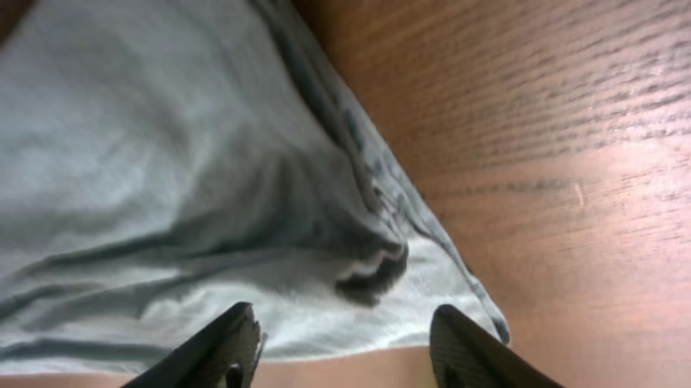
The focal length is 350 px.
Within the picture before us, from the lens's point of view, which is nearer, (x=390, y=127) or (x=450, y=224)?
(x=390, y=127)

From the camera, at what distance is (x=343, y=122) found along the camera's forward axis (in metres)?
0.109

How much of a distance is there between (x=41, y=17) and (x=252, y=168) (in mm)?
75

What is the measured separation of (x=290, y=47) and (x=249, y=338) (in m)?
0.080

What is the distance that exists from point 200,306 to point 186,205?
7.6 centimetres

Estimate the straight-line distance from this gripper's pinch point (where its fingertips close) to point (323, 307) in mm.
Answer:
85

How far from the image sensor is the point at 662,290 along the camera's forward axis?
136 mm

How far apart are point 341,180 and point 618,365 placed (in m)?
0.179

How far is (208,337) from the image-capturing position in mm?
71

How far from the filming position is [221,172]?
13.3 cm

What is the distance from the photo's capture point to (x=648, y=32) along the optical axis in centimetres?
8.0

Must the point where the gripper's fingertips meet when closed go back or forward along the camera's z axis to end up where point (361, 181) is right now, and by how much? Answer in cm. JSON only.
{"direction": "forward", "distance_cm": 2.9}

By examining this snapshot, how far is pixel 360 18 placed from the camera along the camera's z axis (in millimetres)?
89

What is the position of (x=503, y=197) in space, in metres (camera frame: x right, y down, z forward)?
(0.055, 0.002, 0.119)

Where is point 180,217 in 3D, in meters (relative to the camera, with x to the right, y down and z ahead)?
(-0.071, 0.011, 0.152)

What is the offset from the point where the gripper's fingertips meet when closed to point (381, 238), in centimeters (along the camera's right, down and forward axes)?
(1.6, -1.6, 4.6)

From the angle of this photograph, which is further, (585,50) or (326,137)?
(326,137)

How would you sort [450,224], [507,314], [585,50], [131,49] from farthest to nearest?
1. [507,314]
2. [450,224]
3. [131,49]
4. [585,50]

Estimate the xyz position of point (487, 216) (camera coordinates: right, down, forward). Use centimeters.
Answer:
(5.2, 0.8, 12.6)

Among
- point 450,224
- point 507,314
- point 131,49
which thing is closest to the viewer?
point 131,49

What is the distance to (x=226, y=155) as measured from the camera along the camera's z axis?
0.416ft

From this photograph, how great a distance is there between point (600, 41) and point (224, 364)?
0.372 ft

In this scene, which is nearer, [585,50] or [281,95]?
[585,50]

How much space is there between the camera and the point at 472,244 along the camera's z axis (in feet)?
0.449

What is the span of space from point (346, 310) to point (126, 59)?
0.142m

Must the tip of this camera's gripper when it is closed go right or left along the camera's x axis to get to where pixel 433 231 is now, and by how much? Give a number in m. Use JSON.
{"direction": "right", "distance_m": 0.035}

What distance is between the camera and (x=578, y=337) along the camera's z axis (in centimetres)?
16.9
